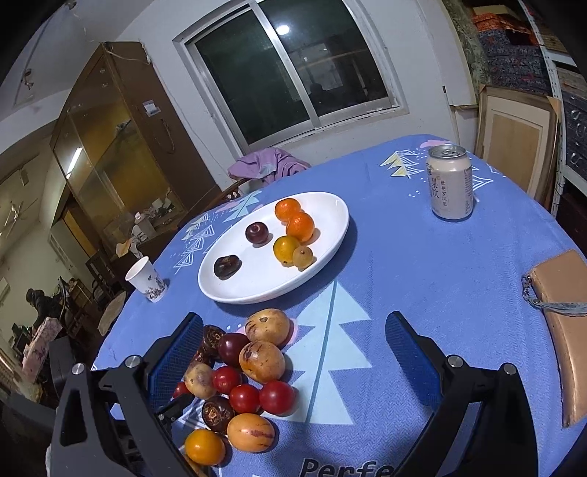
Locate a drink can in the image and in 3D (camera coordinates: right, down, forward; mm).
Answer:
(449, 184), at (188, -81, 219)

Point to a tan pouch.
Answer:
(565, 323)

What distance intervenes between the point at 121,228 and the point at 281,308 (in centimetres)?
195.0

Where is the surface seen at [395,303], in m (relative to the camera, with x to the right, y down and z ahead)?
(0.101, 0.054, 0.208)

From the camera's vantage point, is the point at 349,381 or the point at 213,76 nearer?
the point at 349,381

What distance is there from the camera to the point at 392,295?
0.22 m

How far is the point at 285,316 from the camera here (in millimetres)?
234

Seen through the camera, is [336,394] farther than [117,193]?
No

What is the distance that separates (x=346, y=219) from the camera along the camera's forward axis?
0.29 meters

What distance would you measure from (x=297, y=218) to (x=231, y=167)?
105.6cm

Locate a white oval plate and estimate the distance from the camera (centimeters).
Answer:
(330, 217), 35.2 centimeters

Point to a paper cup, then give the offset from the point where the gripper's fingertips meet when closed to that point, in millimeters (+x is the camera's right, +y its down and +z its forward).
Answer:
(147, 279), offset (-308, 23, 265)

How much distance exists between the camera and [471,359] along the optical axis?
12.6cm

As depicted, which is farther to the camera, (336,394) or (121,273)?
(121,273)

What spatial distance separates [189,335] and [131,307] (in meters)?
0.51

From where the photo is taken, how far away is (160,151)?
106.3cm

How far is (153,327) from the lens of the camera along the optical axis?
0.35m

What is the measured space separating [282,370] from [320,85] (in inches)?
59.60

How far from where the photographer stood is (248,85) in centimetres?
121.3

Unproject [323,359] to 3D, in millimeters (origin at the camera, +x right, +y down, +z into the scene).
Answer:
(27, 103, 195)

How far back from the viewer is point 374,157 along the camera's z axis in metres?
0.50
